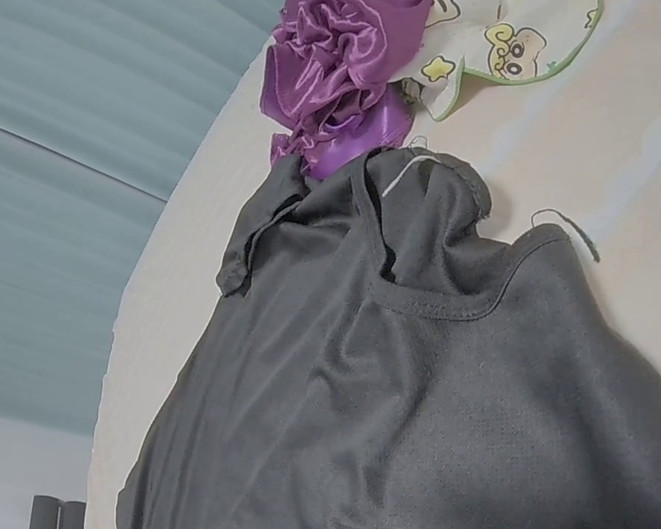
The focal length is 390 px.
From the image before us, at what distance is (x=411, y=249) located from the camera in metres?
0.186

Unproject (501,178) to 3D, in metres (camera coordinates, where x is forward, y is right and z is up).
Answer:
(0.198, 0.089, 0.048)

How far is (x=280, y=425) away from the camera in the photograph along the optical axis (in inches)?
9.25

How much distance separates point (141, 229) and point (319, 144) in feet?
5.120

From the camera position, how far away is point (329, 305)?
251 millimetres

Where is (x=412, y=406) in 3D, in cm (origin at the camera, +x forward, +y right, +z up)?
(16.2, 3.7, -6.2)

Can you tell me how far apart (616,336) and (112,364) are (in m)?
1.196

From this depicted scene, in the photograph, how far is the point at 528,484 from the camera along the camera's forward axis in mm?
108

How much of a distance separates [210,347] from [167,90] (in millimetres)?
1392

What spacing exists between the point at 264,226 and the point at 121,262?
64.80 inches

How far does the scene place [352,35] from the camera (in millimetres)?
235

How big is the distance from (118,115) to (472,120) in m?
1.571

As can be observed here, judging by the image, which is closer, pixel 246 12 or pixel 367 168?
pixel 367 168

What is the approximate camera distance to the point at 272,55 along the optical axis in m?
0.315

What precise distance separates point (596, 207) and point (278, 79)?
25.7cm

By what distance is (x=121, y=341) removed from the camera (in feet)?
3.287

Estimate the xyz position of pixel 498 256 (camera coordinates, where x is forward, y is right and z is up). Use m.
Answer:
(0.160, 0.071, 0.005)

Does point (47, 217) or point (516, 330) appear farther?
point (47, 217)

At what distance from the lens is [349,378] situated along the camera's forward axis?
0.652 feet

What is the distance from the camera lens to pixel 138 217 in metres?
1.630

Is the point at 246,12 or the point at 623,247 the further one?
the point at 246,12

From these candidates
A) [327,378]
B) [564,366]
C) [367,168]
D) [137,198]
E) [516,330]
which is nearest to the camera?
[564,366]

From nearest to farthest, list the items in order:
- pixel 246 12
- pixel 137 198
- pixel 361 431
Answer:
pixel 361 431 → pixel 246 12 → pixel 137 198
